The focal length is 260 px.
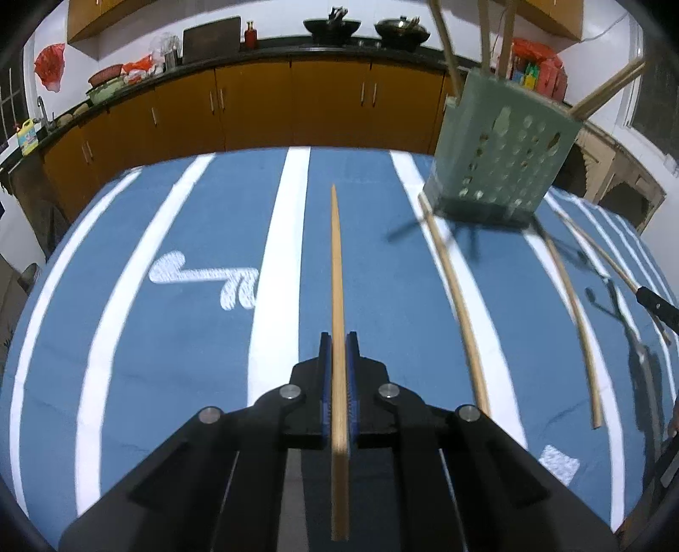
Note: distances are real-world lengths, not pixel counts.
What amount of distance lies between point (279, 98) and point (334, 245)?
4.092ft

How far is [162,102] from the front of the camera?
36.04 inches

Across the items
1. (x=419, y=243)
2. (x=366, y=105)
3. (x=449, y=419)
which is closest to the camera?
(x=449, y=419)

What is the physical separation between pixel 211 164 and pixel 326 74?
1.068m

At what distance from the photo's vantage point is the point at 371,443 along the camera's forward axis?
62mm

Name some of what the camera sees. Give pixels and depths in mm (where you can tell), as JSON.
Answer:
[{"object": "chopstick", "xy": [338, 272]}, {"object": "blue striped tabletop", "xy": [191, 340], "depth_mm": 141}]

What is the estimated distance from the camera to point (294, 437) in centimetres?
6.0

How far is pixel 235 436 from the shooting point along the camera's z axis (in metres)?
0.060

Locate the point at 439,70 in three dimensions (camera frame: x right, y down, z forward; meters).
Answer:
(0.505, -1.032, 0.925)

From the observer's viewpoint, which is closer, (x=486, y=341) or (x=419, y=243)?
(x=486, y=341)

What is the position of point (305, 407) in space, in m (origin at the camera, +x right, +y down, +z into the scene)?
(-0.010, 0.039, 0.070)

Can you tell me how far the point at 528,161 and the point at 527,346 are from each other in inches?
6.42

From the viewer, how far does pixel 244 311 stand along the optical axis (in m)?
0.158

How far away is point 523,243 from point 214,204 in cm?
32.0

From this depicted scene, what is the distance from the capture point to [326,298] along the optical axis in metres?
0.168

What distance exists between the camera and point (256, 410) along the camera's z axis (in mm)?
64

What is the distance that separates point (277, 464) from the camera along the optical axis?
4.8 cm

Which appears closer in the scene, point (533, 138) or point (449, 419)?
point (449, 419)
